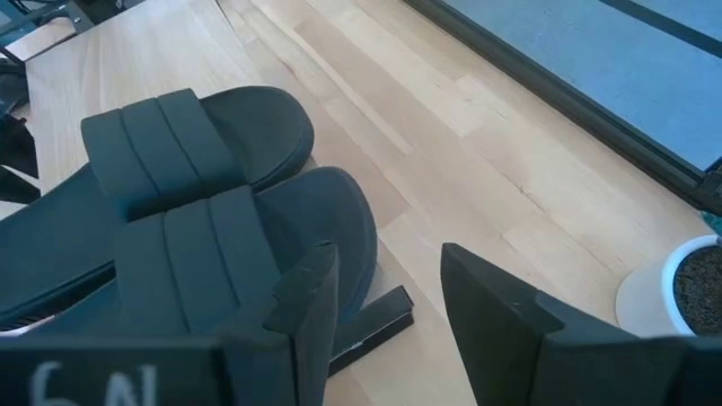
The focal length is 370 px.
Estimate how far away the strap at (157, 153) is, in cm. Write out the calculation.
Real span ≈ 5.9 cm
Endpoints: (95, 173), (217, 135)
Apparent span = √((217 - 95)² + (173 - 135)²) = 128 px
Depth = focal length × real span / apparent span = 370 × 5.9 / 128 = 17.1 cm
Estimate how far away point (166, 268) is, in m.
0.147
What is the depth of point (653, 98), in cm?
134.1
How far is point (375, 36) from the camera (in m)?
0.512
